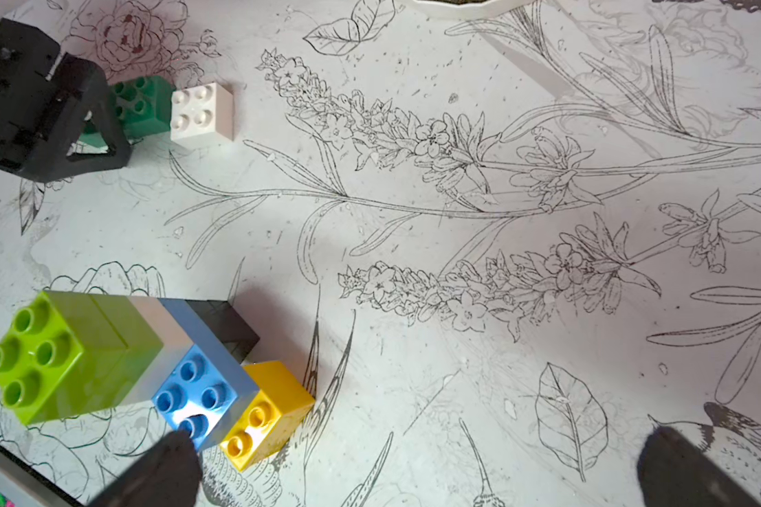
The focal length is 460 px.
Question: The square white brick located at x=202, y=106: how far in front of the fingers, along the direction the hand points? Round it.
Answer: 22cm.

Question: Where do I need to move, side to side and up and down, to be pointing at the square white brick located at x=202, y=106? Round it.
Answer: 14cm left, 0cm up.

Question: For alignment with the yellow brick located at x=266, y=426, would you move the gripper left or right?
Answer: Left.

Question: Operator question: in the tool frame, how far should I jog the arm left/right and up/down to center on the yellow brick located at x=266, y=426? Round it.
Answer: 7cm left, 10cm down.

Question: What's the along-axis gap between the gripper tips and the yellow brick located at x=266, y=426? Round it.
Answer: 9cm.

